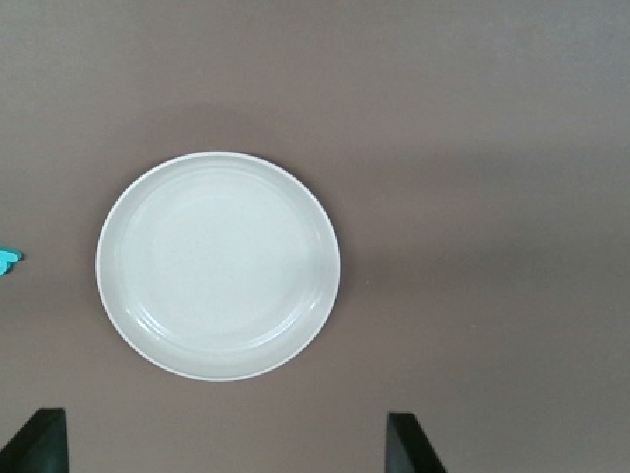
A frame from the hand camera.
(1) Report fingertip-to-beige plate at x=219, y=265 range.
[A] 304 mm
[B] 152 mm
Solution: A
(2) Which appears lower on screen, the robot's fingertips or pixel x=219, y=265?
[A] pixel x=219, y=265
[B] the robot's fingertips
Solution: B
